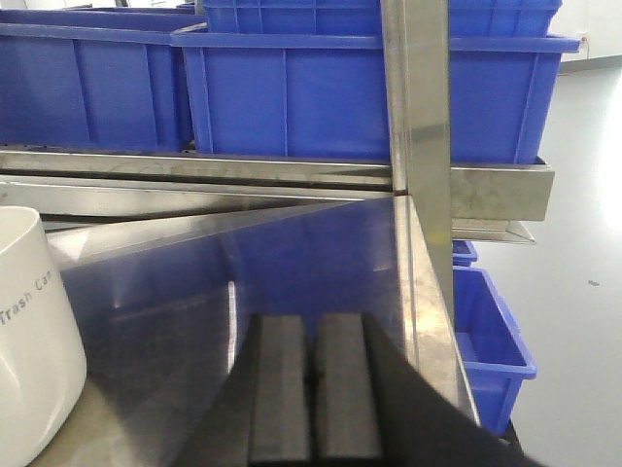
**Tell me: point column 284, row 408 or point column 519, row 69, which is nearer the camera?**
point column 284, row 408

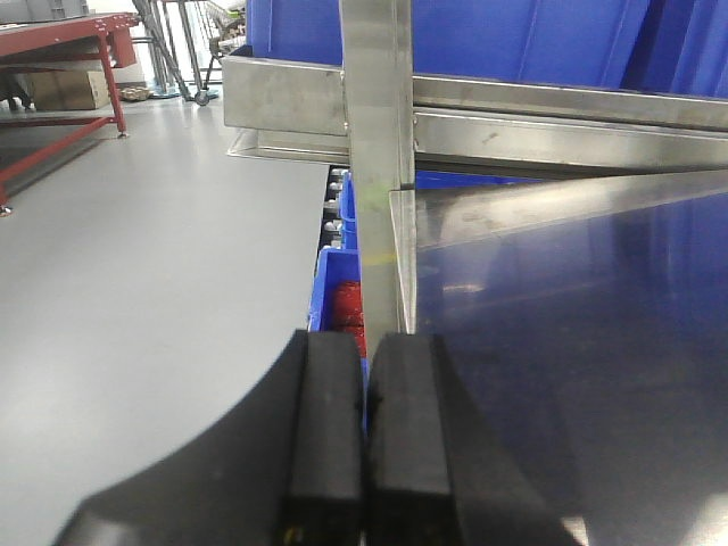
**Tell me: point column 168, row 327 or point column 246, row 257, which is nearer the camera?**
point column 168, row 327

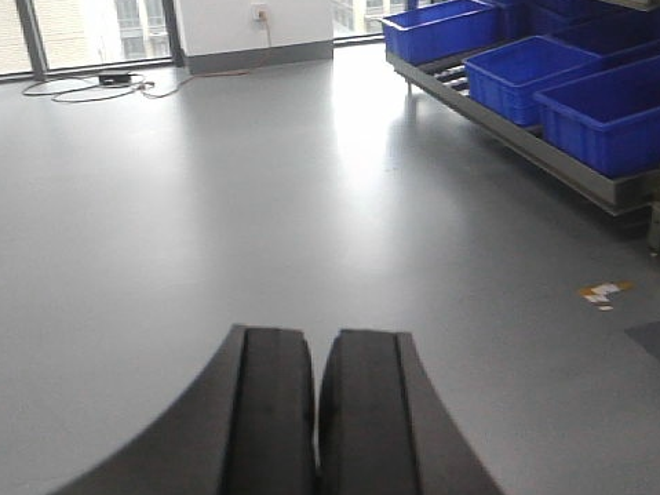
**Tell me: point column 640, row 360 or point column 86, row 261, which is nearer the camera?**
point column 640, row 360

